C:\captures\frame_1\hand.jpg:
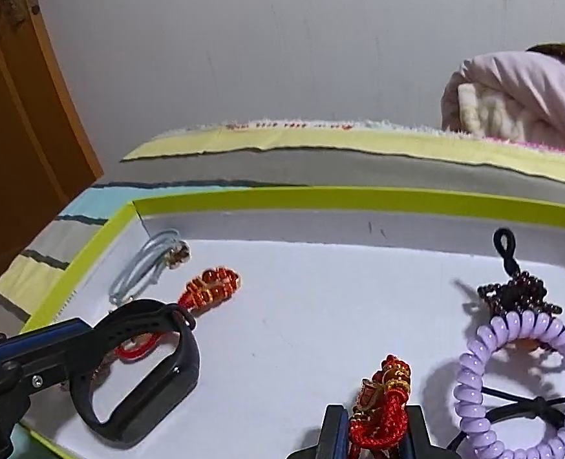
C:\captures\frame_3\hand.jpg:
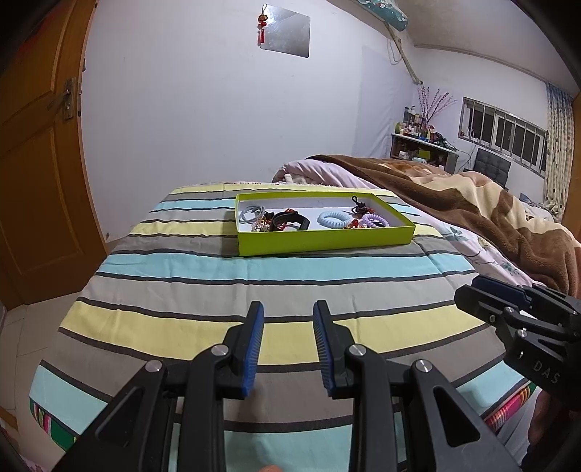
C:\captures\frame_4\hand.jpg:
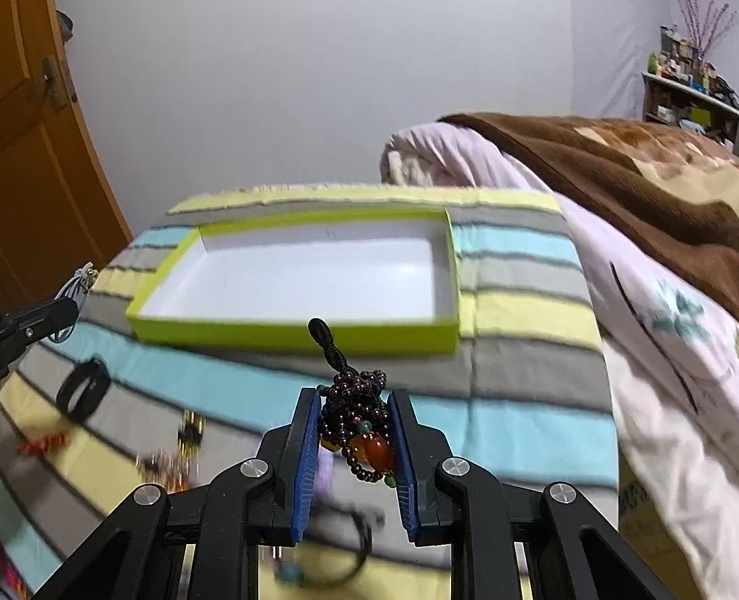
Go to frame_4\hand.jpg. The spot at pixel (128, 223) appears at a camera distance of 49.0 inches.
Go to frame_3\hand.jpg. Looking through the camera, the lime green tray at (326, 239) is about 11.6 inches away.
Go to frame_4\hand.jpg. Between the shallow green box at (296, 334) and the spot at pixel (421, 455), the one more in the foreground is the spot at pixel (421, 455).
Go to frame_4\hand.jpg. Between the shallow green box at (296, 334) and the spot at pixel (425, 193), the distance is 10.7 inches.
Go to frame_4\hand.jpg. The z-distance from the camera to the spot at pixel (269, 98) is 44.1 inches.
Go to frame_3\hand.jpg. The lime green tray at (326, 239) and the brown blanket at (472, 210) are 29.0 inches apart.
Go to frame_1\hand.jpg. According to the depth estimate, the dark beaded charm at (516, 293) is 5.0 inches from the camera.
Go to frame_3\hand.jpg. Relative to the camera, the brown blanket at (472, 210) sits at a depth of 24.3 inches.
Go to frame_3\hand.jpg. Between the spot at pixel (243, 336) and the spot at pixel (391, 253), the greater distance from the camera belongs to the spot at pixel (391, 253).
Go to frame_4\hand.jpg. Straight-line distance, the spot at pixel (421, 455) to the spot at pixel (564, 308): 8.8 inches.
